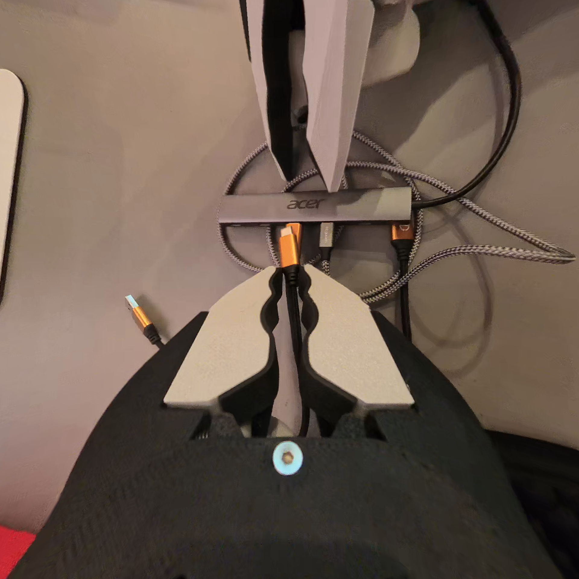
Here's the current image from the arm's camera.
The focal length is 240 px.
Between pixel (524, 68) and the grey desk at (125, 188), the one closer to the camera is pixel (524, 68).
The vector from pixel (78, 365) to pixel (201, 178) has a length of 18.3 cm.
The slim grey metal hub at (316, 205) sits 15.0 cm from the camera.
